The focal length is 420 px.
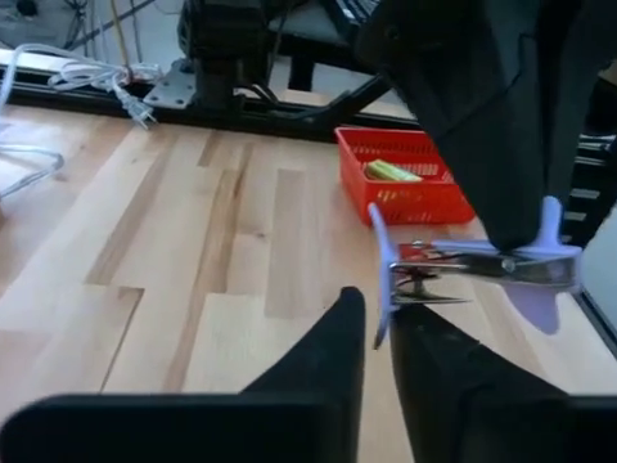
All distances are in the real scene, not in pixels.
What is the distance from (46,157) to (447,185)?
395 mm

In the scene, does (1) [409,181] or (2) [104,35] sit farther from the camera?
(2) [104,35]

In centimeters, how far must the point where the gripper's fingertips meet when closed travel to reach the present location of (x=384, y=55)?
7.8

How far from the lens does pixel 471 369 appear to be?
0.207 feet

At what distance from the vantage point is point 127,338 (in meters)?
0.274

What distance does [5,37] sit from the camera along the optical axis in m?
2.848

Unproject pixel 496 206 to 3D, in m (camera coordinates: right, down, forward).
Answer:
(0.046, -0.006, 0.099)

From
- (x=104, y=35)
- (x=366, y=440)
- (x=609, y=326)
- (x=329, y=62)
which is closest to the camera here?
(x=366, y=440)

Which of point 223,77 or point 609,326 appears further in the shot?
point 223,77

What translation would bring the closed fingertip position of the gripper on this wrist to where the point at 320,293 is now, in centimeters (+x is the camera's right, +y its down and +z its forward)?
(-0.8, 2.9, 21.9)

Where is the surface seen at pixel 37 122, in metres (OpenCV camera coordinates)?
(-0.299, -0.120, 0.482)

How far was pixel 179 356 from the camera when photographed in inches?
10.54

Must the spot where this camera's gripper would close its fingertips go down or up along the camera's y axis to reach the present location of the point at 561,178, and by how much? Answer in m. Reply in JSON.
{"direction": "up", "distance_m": 0.033}

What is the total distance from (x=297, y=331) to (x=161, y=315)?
0.094m

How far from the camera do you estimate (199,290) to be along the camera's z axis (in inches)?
12.41

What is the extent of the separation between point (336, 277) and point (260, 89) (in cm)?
32.8

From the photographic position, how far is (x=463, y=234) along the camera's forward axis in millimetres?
415

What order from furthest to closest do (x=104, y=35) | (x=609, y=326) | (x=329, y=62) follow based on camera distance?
(x=104, y=35)
(x=329, y=62)
(x=609, y=326)

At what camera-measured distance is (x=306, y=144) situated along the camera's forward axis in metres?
0.529

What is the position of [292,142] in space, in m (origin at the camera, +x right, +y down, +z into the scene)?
(-0.019, -0.113, 0.530)

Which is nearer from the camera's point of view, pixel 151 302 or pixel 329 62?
pixel 151 302

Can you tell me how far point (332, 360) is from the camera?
0.068 m

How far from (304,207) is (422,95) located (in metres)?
0.302

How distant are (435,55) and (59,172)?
40.1cm

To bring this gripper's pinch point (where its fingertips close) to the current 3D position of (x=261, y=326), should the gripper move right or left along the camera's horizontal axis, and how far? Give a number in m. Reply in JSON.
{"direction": "left", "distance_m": 0.051}

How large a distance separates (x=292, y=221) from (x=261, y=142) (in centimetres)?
16.3

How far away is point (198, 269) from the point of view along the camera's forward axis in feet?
1.091
